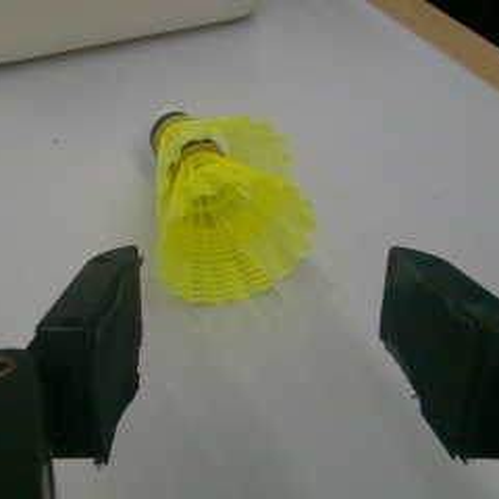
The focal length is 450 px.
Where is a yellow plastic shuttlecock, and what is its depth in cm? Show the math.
Location: (235, 217)
Opposite edges: (230, 119), (236, 300)
Apparent size = sqrt((236 - 230)**2 + (300 - 119)**2) = 181 px
True size ~ 7.7 cm
Distance from the camera = focal length * true size / apparent size = 450 * 7.7 / 181 = 19.1 cm
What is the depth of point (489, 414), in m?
0.071
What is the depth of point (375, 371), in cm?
18.5
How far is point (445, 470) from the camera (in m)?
0.165
